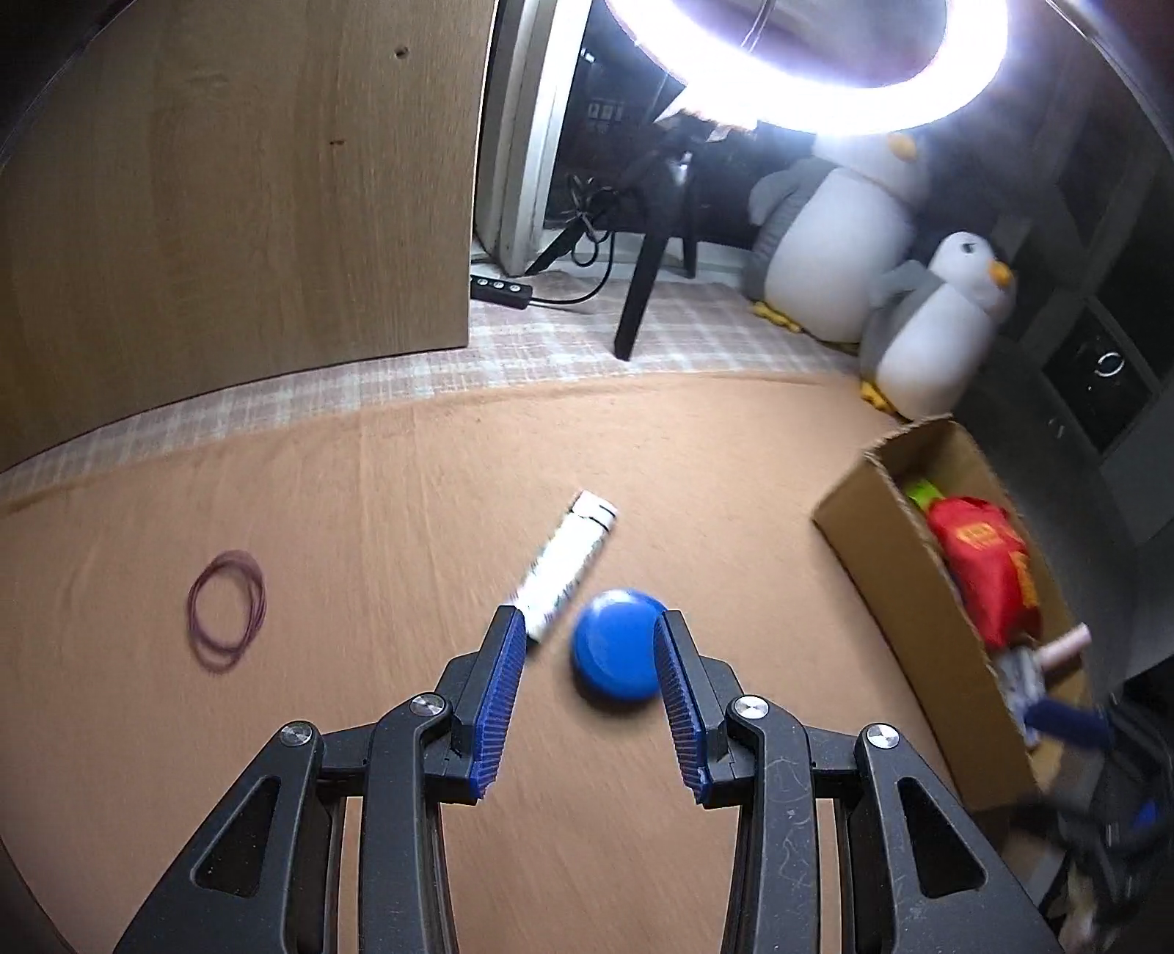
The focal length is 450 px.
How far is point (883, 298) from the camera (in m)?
0.337
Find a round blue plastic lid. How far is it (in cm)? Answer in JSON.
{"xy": [615, 652], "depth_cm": 20.2}
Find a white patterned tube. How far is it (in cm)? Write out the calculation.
Pixel: (566, 561)
Edges: (539, 552), (582, 579)
Size in pixels = √((582 − 539)² + (579 − 552)²) = 51 px
Physical size ≈ 2.5 cm
Distance from the camera = focal length × physical size ÷ size in pixels = 450 × 2.5 ÷ 51 = 22.1 cm
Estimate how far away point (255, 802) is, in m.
0.047
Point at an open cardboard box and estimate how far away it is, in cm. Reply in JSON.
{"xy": [881, 580], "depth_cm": 24.2}
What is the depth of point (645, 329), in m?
0.383
